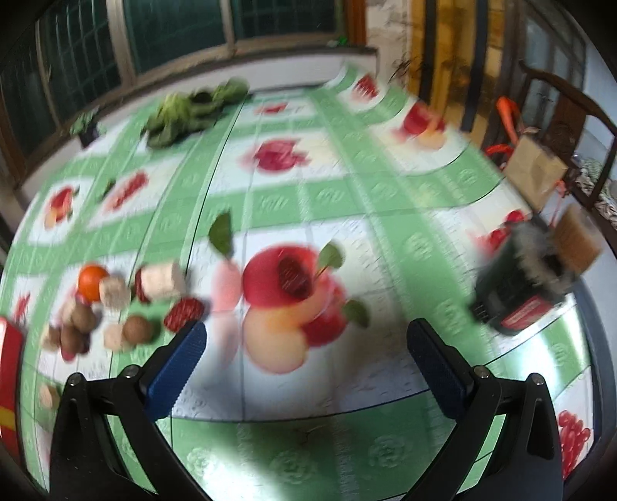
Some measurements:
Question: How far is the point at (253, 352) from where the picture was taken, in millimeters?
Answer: 124mm

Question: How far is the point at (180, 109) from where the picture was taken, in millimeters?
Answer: 319mm

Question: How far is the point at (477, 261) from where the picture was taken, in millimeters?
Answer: 149mm

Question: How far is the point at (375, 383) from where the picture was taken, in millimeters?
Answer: 109mm

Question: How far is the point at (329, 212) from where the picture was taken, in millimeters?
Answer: 190mm

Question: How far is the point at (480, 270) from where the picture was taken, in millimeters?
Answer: 144mm

